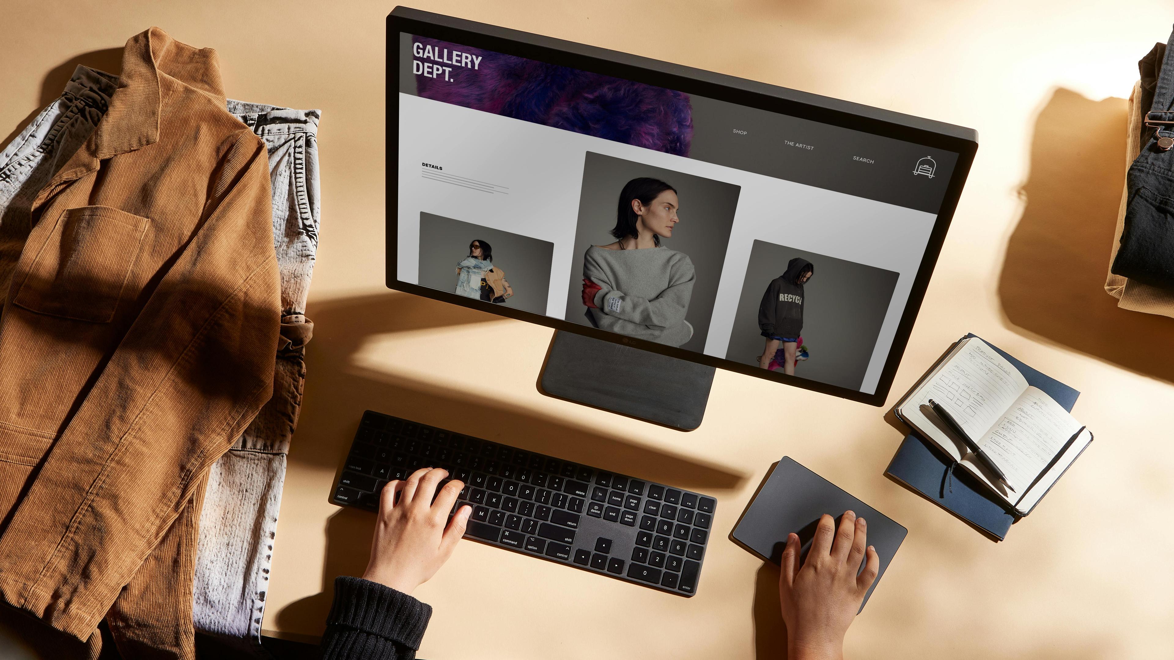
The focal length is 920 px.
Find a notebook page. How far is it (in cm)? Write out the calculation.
Position in the image: (968, 392)
Opposite edges: (917, 427), (1010, 363)
Apparent span = sqrt((1010 - 917)^2 + (427 - 363)^2) = 113 px
Real span: about 13.5 cm
Depth = focal length * real span / apparent span = 920 * 13.5 / 113 = 109.9 cm
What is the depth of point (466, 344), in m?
1.142
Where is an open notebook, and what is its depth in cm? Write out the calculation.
Position in the image: (997, 422)
Opposite edges: (931, 372), (1063, 473)
Apparent span = sqrt((1063 - 931)^2 + (473 - 372)^2) = 166 px
Real span: about 19.6 cm
Depth = focal length * real span / apparent span = 920 * 19.6 / 166 = 108.6 cm
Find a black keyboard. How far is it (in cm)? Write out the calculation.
Position in the image: (543, 502)
Opposite edges: (352, 445), (704, 551)
Apparent span = sqrt((704 - 352)^2 + (551 - 445)^2) = 368 px
Real span: about 41.6 cm
Depth = focal length * real span / apparent span = 920 * 41.6 / 368 = 104.0 cm
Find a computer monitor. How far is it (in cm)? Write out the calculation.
Position in the image: (673, 176)
Opposite edges: (386, 134), (931, 265)
Apparent span = sqrt((931 - 386)^2 + (265 - 134)^2) = 561 px
Real span: about 55.2 cm
Depth = focal length * real span / apparent span = 920 * 55.2 / 561 = 90.5 cm
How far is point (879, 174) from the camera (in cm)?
85.2
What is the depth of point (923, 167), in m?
0.839
